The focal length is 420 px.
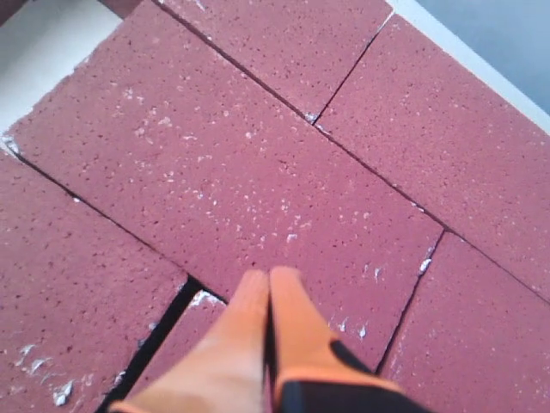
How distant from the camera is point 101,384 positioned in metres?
0.20

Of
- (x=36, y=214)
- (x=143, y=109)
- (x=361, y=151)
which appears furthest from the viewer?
(x=361, y=151)

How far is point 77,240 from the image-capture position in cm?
21.6

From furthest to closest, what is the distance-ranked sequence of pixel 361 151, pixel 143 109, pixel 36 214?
pixel 361 151 → pixel 143 109 → pixel 36 214

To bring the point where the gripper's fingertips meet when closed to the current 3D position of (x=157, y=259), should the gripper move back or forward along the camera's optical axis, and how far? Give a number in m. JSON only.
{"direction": "forward", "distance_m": 0.104}

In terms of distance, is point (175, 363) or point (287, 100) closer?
point (175, 363)

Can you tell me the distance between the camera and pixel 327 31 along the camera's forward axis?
29.1cm

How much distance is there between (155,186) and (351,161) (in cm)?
12.1

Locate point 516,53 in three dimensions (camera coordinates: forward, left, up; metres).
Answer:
(0.401, -0.226, 0.126)

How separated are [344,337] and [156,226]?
0.12m

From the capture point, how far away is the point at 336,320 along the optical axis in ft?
0.80

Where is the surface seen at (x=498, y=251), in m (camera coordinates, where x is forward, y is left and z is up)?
(0.284, -0.149, -0.042)

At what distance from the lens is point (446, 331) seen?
0.851 feet

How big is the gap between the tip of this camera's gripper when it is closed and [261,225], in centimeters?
12.5

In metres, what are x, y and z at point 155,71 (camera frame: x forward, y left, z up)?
(0.250, 0.070, 0.068)

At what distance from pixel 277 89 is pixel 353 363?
0.22 metres

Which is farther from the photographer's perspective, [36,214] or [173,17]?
[173,17]

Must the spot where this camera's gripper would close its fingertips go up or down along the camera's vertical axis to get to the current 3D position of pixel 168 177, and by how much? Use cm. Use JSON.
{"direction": "up", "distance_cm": 3.8}

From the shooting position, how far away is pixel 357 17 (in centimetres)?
30.0

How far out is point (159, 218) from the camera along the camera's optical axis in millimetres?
229

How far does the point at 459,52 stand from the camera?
33.2 cm

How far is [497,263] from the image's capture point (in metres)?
0.28

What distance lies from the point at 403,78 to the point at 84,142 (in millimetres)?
211

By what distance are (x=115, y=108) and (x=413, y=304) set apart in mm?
209

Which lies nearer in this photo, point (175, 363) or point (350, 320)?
point (175, 363)

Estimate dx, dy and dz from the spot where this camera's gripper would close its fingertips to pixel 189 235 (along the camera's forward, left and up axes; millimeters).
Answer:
(111, 46, 6)

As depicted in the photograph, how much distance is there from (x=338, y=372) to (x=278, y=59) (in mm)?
234
